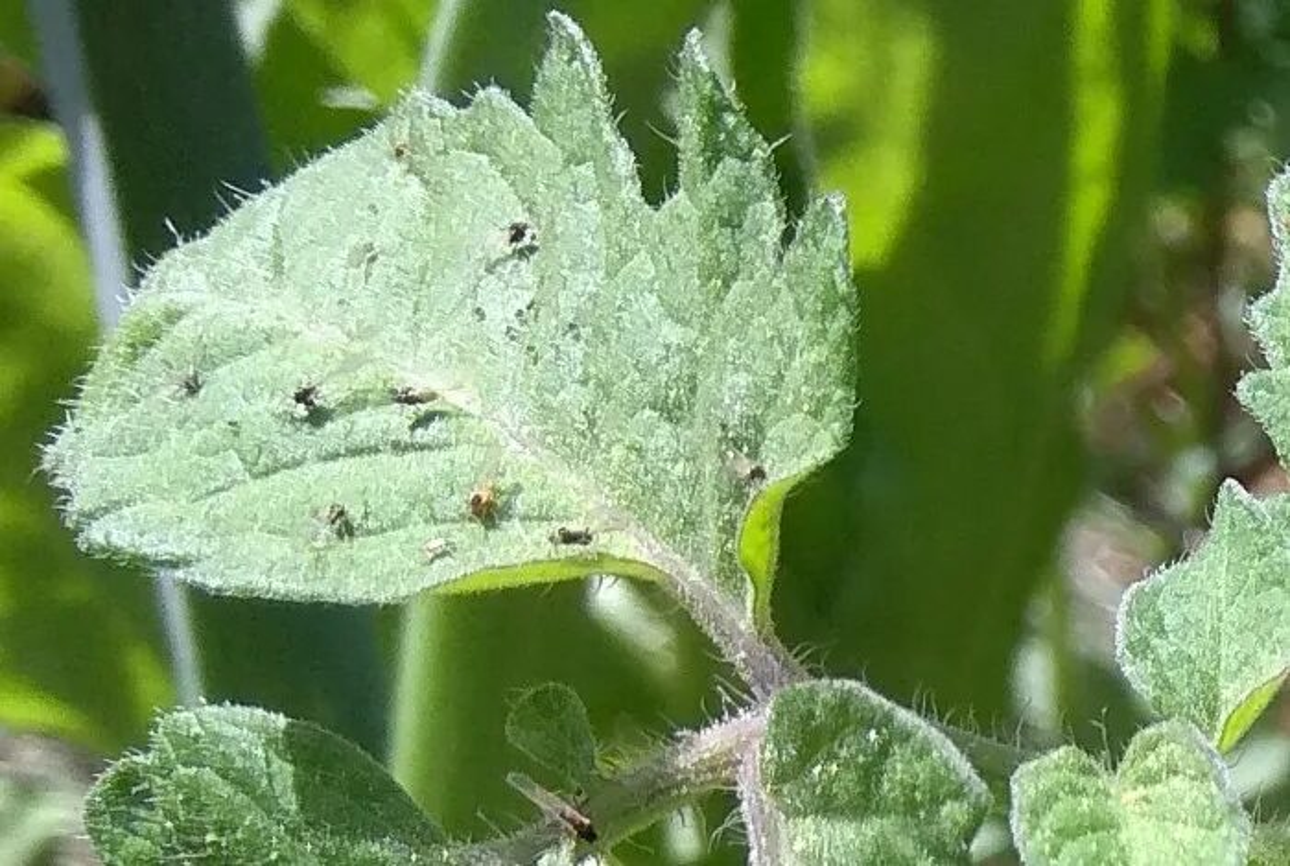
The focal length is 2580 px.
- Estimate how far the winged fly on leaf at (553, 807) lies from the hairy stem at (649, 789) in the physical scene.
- 3 millimeters
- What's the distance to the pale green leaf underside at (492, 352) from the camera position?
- 101 millimeters
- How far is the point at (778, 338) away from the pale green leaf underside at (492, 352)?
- 13 millimeters
